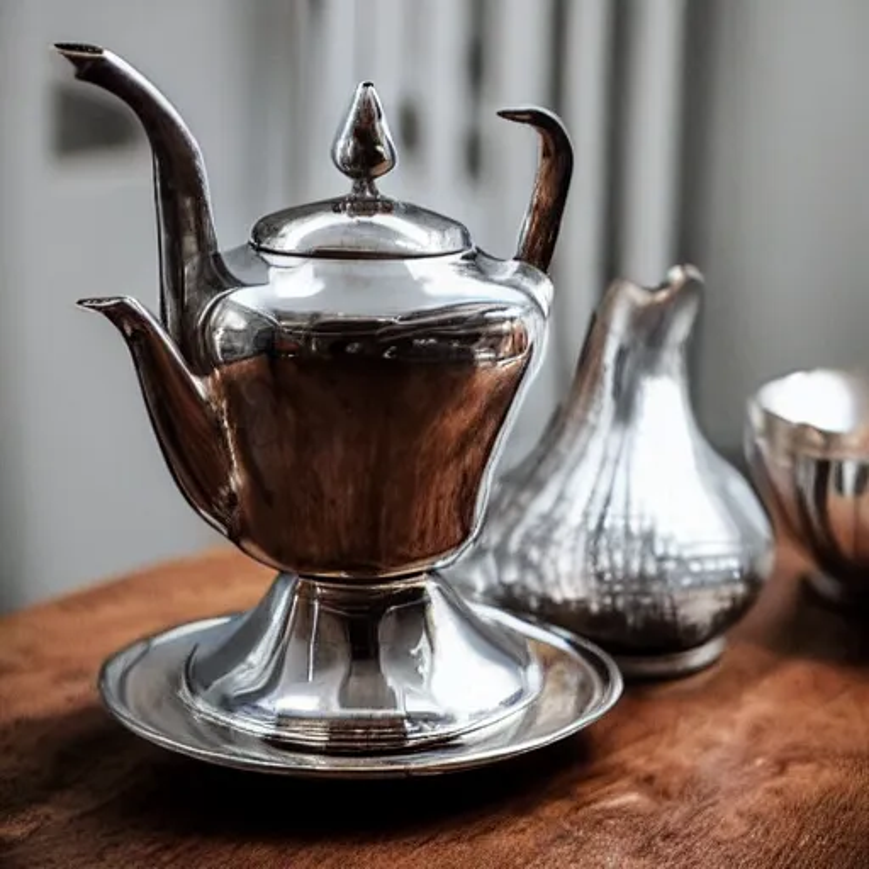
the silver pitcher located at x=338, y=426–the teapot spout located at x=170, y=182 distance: 12 centimetres
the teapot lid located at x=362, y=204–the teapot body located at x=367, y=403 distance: 9 centimetres
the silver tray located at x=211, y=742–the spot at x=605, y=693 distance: 16 centimetres
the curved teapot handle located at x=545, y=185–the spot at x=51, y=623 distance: 30 centimetres
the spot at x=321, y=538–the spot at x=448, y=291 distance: 10 centimetres
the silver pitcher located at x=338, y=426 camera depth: 90 centimetres
